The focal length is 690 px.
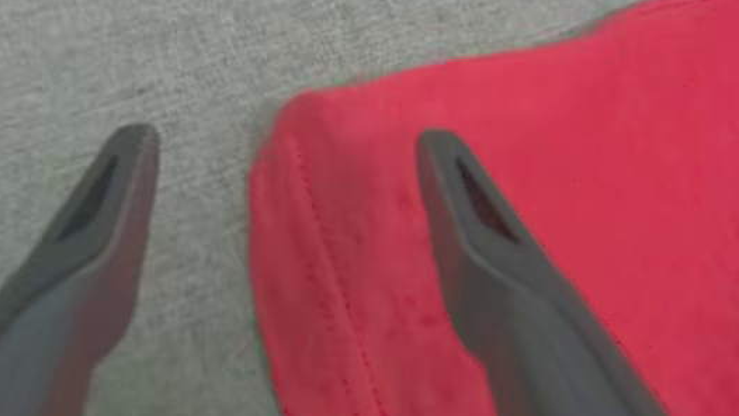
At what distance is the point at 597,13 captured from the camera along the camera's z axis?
157 mm

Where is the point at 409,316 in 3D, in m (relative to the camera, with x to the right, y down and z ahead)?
(0.007, 0.020, 0.134)

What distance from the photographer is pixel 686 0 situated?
0.16 metres

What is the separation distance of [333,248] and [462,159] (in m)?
0.04

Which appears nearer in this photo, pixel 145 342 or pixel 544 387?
pixel 544 387

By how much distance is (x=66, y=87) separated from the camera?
126 mm

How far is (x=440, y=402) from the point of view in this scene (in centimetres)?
13.2

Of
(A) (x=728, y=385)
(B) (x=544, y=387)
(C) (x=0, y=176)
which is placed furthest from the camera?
(A) (x=728, y=385)

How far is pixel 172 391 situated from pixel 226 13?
7.3 cm

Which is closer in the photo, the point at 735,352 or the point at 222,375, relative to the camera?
the point at 222,375

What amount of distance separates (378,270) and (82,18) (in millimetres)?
76

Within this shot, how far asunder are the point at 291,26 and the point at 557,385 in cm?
9.3

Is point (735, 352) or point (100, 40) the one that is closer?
point (100, 40)

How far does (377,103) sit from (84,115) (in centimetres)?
5.7

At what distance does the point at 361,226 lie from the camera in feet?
0.44

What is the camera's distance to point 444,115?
0.474 feet

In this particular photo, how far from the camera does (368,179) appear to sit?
13.6cm

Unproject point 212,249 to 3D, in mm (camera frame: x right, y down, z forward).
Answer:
(-29, 8, 129)

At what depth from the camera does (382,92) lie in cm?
14.0

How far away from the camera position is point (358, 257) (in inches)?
5.21

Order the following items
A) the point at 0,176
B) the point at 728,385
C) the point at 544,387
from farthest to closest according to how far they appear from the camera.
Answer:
1. the point at 728,385
2. the point at 0,176
3. the point at 544,387

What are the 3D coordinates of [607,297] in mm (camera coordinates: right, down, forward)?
(48, 17, 147)

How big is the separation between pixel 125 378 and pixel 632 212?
107 millimetres
